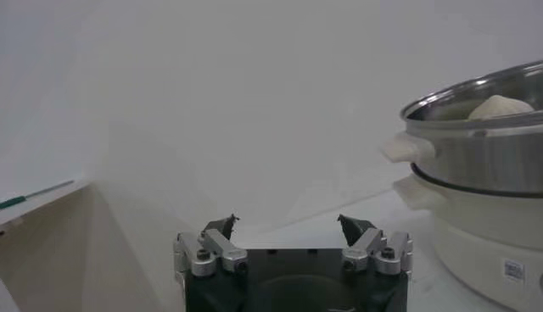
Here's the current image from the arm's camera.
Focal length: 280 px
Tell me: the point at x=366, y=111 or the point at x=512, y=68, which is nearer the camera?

The point at x=512, y=68.

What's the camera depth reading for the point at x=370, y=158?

65.1 cm.

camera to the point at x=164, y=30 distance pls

56.1 cm.

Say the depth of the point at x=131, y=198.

63.6 cm.

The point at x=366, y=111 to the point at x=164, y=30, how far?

46.0 cm.

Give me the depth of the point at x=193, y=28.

56.3 cm.

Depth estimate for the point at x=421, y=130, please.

30.5 cm.

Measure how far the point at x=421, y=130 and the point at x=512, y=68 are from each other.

24.3 cm.

